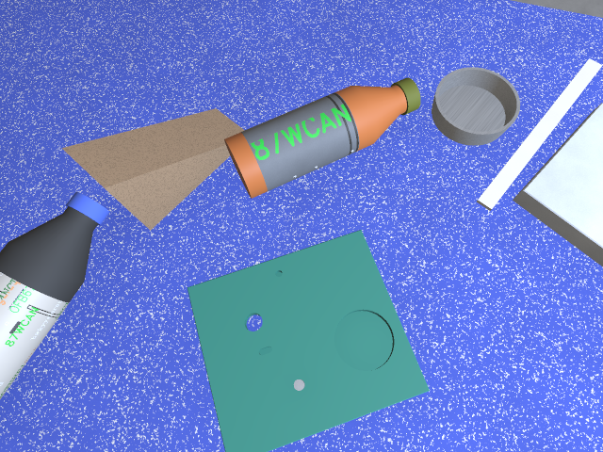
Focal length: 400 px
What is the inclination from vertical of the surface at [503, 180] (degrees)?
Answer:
90 deg.
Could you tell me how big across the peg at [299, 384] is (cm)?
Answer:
0.7 cm.
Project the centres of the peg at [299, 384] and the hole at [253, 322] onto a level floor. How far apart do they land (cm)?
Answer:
5.8 cm.
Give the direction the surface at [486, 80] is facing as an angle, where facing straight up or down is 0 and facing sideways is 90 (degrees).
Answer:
84 deg.
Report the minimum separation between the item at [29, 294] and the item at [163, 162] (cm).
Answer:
1.1 cm.
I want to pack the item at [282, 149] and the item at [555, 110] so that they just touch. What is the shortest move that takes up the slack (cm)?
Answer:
9.3 cm.
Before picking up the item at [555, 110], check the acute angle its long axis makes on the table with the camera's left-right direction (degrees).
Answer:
49 deg.
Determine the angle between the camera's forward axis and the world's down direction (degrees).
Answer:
22 deg.
